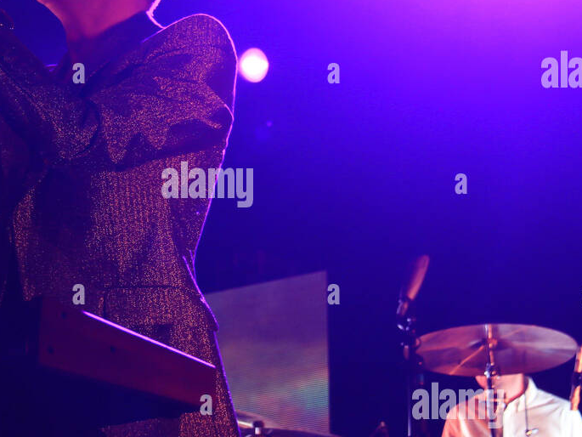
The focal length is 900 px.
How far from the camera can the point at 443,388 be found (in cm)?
485

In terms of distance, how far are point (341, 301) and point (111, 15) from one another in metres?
3.12

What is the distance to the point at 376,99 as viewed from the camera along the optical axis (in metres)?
4.12

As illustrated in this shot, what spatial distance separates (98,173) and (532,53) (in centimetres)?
290

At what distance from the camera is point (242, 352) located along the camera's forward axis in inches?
166

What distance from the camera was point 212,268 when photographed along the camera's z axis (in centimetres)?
425

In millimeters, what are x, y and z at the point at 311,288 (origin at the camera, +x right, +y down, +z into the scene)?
(96, 339, 4377)

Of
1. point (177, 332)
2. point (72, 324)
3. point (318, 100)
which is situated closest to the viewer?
point (72, 324)

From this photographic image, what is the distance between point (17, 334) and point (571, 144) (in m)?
3.80

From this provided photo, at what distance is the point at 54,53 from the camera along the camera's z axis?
8.74 ft

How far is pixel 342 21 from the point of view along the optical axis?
12.2 feet

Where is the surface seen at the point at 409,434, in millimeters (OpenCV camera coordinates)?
(472, 862, 3658)

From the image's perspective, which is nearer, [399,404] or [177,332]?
[177,332]

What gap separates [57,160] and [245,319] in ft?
9.92

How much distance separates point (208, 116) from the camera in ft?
4.67

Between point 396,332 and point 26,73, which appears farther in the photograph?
point 396,332

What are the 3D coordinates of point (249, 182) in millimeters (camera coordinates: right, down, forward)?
(-182, -157, 3913)

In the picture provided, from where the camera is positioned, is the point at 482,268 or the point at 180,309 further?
the point at 482,268

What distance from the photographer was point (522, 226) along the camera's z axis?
446 centimetres

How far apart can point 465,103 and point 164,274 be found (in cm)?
308

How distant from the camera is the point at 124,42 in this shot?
157 centimetres

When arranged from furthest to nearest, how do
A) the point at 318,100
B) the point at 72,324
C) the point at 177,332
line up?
1. the point at 318,100
2. the point at 177,332
3. the point at 72,324

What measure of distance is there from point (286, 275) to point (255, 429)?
83 cm
